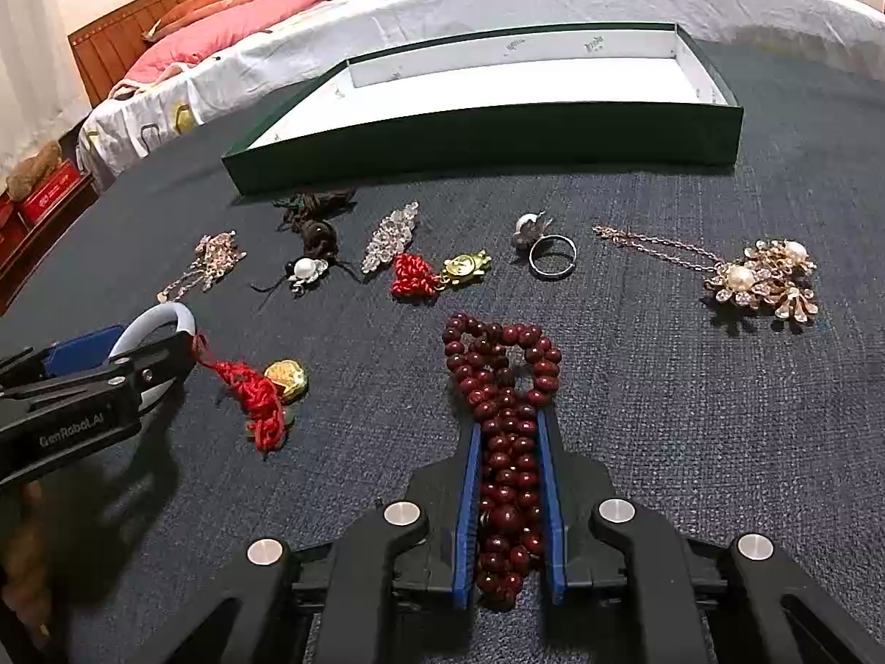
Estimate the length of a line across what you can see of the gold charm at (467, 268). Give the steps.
Physical span ≈ 2.3 cm
Edges: (436, 279), (491, 260)
Apparent span = √((491 − 436)² + (279 − 260)²) = 58 px
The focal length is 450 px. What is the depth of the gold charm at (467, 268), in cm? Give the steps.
Distance = focal length × physical span / apparent span = 450 × 2.3 / 58 = 17.8 cm
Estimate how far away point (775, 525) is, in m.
0.096
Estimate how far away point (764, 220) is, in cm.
17.9
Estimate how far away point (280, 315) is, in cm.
18.3
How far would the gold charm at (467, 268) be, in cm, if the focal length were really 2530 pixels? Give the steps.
Distance = focal length × physical span / apparent span = 2530 × 2.3 / 58 = 100.3 cm
